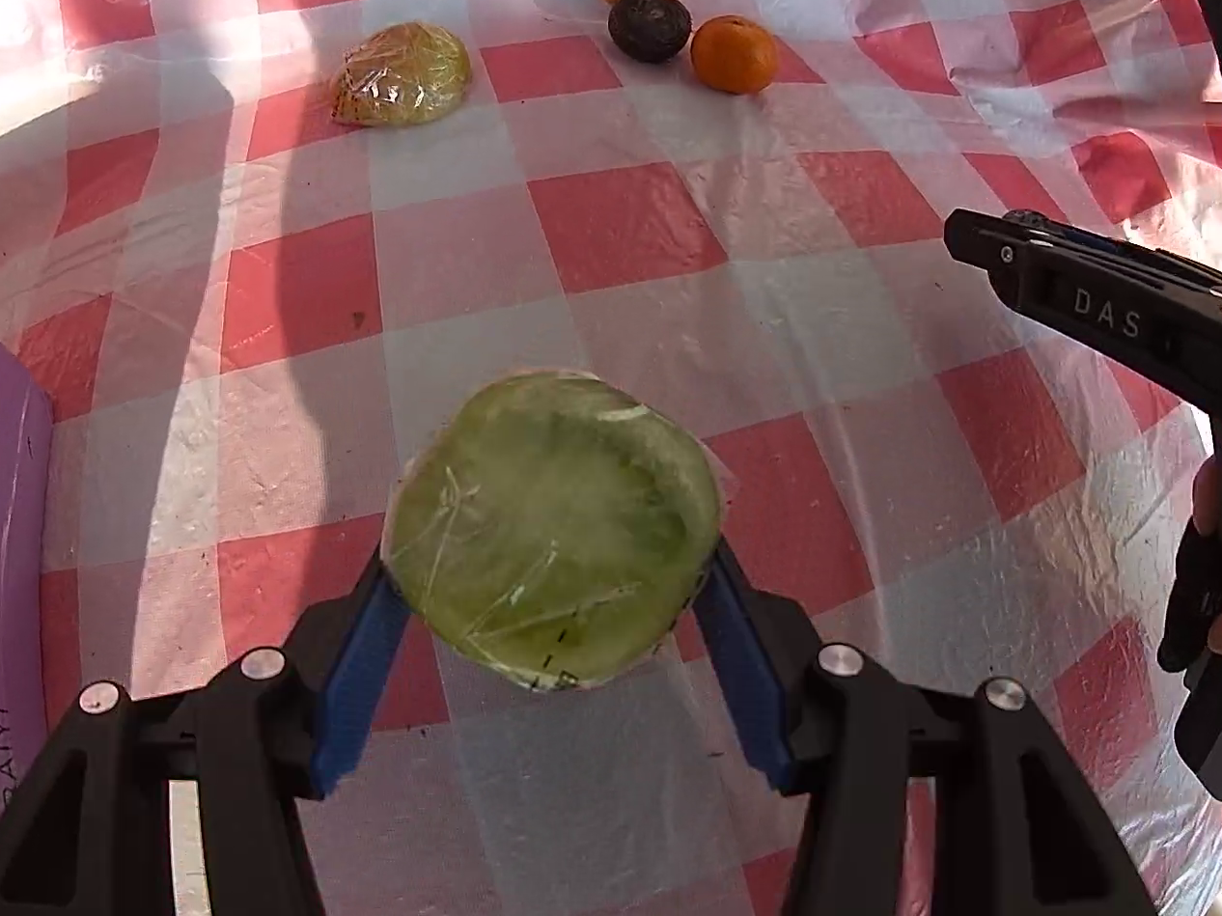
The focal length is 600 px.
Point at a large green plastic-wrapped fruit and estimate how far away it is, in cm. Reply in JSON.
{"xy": [554, 525], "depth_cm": 10.3}
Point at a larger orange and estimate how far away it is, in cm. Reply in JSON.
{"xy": [731, 50], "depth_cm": 22.1}
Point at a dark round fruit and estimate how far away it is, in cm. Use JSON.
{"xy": [651, 24], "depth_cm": 24.0}
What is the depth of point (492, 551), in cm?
10.0
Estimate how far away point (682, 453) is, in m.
0.114
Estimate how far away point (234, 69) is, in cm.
24.1
